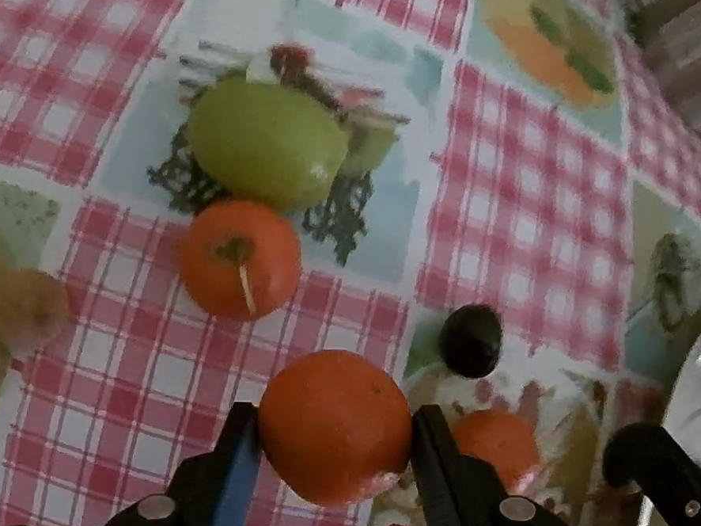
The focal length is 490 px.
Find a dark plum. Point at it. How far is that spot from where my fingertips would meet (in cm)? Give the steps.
Where the fingertips would meet: at (329, 414), depth ≈ 13.1 cm
Dark plum: at (471, 341), depth ≈ 16.2 cm
Ahead = object depth - fingertip depth = 16.2 - 13.1 = 3.1 cm
Right of the fingertips ≈ 4.9 cm
Down from the fingertips ≈ -1.6 cm
Total distance = √(ahead² + right² + down²) = √(3.1² + 4.9² + (-1.6)²) = 6.0 cm
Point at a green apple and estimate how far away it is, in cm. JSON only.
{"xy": [271, 142], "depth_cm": 13.9}
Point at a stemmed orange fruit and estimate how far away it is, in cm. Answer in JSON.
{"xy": [241, 259], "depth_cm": 13.0}
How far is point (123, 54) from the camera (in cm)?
16.0
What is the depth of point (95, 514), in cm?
13.1
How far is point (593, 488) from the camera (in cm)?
19.6
